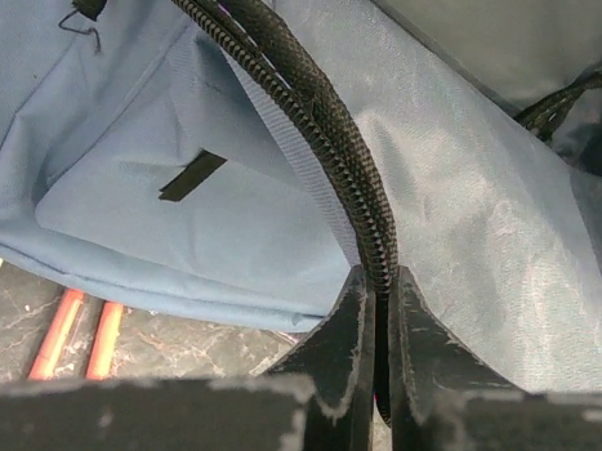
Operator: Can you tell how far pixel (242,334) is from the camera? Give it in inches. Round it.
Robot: It's roughly 17 inches from the lens.
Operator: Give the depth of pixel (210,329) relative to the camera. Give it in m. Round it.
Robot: 0.42 metres from the camera.
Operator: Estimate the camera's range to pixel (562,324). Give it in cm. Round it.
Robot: I'd say 20 centimetres.
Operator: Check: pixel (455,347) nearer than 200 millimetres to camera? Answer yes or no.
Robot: yes
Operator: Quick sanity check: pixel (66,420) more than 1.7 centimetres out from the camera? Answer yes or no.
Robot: yes
